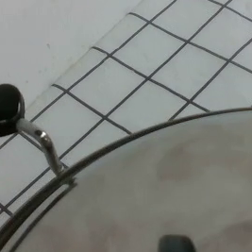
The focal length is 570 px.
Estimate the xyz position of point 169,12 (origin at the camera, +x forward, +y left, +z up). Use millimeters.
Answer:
(527, -40, 104)

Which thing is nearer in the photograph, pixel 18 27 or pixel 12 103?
pixel 12 103

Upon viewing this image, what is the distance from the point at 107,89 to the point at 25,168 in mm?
97

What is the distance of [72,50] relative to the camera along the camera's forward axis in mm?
479

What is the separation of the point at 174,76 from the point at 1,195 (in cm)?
17.0

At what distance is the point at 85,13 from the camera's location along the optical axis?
0.470 metres

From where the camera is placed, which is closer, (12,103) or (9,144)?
(12,103)

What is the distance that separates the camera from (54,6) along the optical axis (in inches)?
17.11

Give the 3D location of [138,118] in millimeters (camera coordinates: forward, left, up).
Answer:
(448, -10, 6)

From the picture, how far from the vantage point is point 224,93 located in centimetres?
45.1

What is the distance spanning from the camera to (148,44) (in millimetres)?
503

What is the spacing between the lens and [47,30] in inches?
17.35

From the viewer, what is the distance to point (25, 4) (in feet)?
1.341

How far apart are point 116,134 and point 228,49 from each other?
128 mm

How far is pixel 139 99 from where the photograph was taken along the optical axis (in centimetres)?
46.3

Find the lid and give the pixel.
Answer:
(209, 175)

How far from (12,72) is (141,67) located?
115mm

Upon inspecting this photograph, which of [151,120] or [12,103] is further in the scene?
[151,120]
